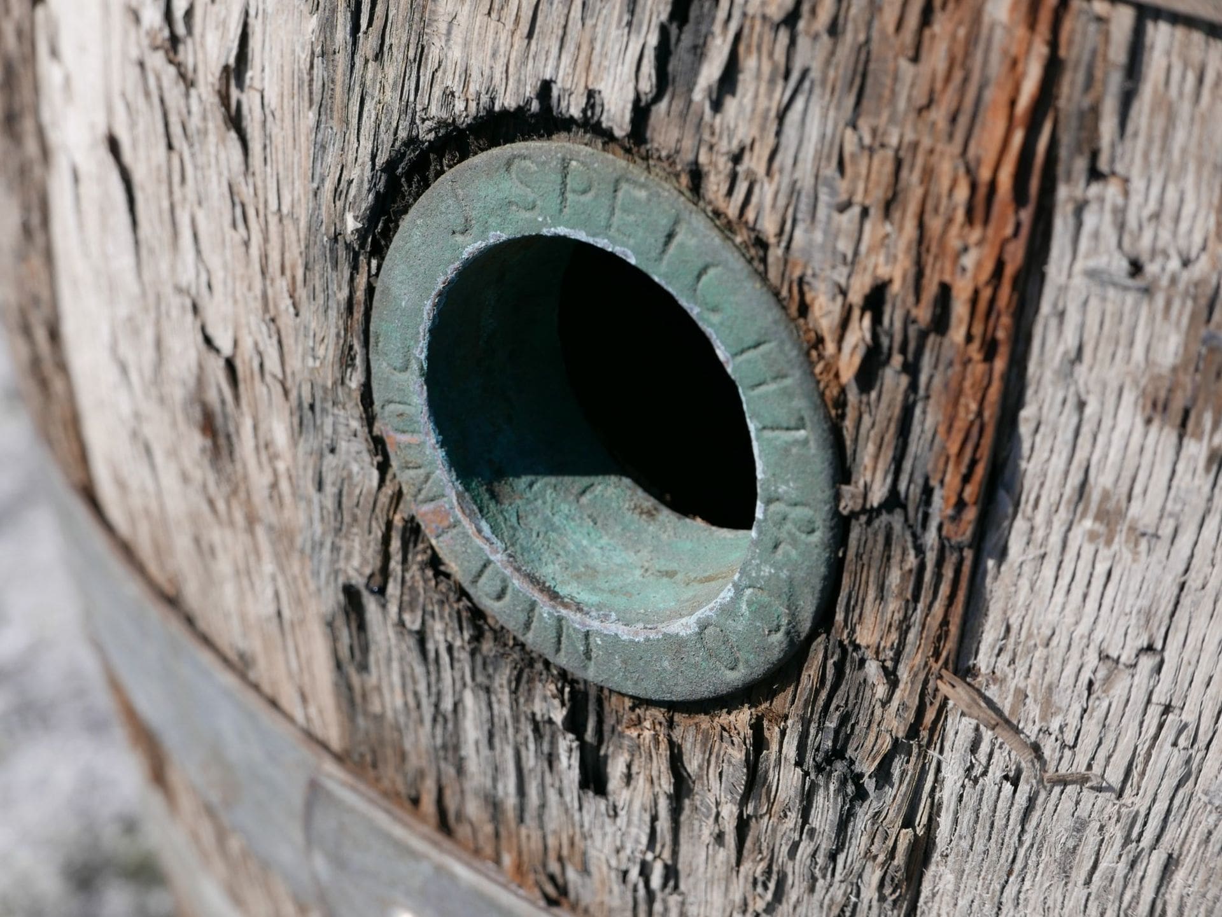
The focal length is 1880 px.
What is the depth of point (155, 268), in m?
0.294
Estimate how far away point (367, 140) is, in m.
0.251
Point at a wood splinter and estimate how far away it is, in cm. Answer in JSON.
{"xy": [1012, 734], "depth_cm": 23.5}
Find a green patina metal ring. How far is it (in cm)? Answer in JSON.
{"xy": [557, 470], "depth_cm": 27.3}
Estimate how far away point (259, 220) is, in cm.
27.0
